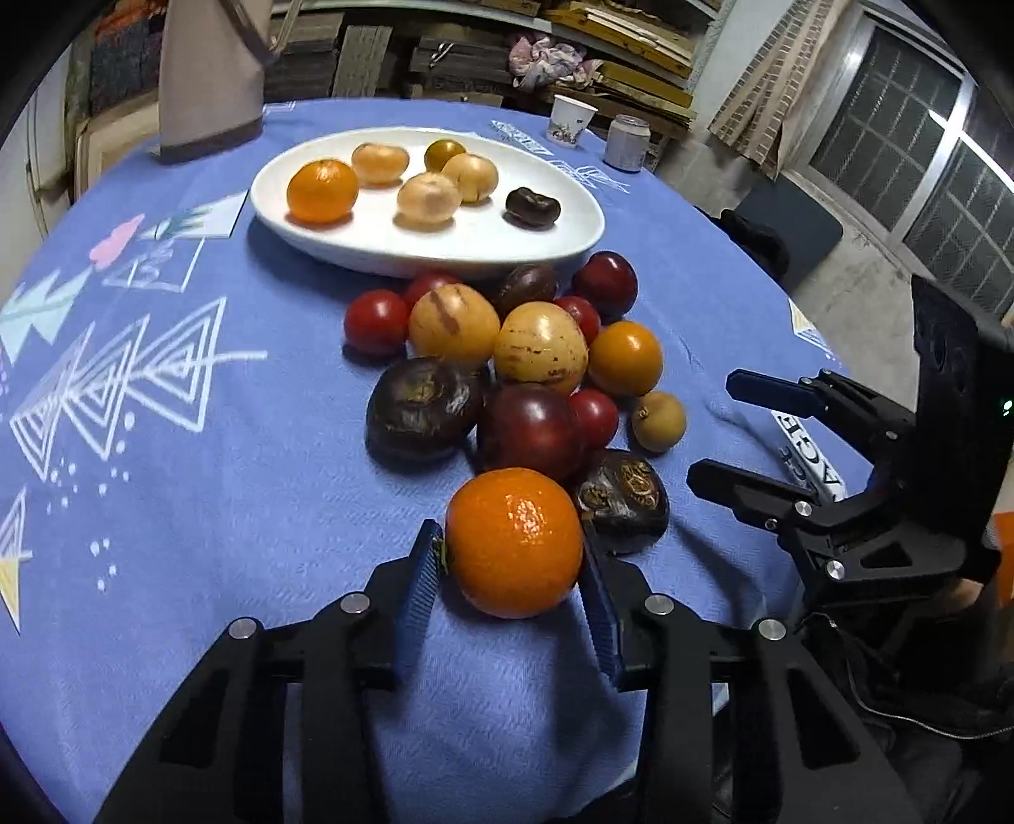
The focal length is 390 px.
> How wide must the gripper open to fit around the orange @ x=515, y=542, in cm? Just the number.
3.8
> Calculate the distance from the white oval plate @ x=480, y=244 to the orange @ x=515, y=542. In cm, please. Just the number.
20.7
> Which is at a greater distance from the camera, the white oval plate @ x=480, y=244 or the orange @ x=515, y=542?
white oval plate
